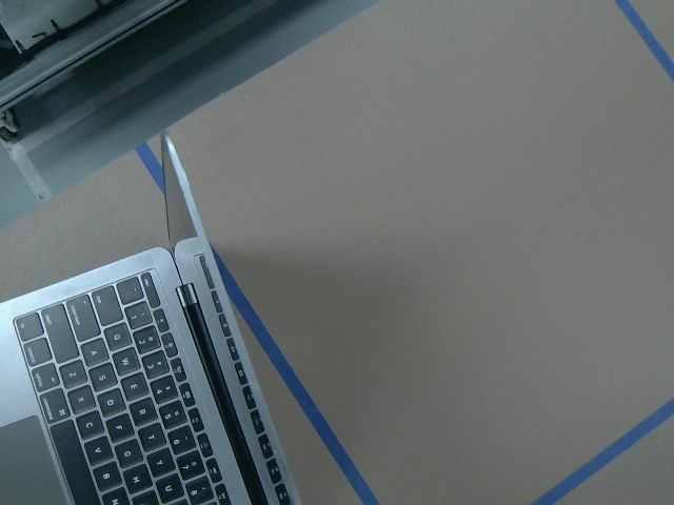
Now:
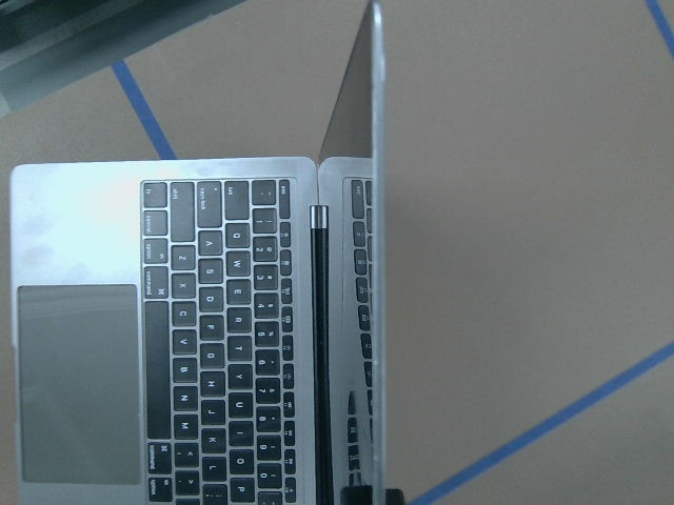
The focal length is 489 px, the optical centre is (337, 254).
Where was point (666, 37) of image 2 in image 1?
[663, 62]
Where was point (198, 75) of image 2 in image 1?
[215, 148]
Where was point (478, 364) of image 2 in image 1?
[513, 403]
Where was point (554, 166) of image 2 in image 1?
[567, 199]
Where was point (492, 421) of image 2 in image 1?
[533, 461]
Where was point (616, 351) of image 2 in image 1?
[654, 379]
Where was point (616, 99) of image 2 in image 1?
[621, 127]
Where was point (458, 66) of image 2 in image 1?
[461, 113]
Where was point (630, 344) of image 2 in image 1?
[668, 370]
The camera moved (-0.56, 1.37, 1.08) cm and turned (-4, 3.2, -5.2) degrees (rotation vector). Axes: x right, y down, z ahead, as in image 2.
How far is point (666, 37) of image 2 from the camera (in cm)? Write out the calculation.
Match in image 1: (663, 62)
Lens distortion: small
Without the rotation = (663, 62) rotated by (4, -3.2, 5.2) degrees = (650, 59)
Parallax in y = 59 − 37 = 22 px
Pixels from centre = 59 − 254 = -195 px
Depth = (focal length × move down − pixels from centre × move ahead) / parallax = (489 × 1.37 − (-195) × 1.08) / 22 = (669.93 − (-210.6)) / 22 = 880.53 / 22 = 40.0 cm
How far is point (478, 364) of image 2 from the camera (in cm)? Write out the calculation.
Match in image 1: (513, 403)
Lens distortion: small
Without the rotation = (513, 403) rotated by (4, -3.2, 5.2) degrees = (468, 378)
Parallax in y = 378 − 364 = 14 px
Pixels from centre = 378 − 254 = 124 px
Depth = (focal length × move down − pixels from centre × move ahead) / parallax = (489 × 1.37 − 124 × 1.08) / 14 = (669.93 − 133.92) / 14 = 536.01 / 14 = 38.3 cm
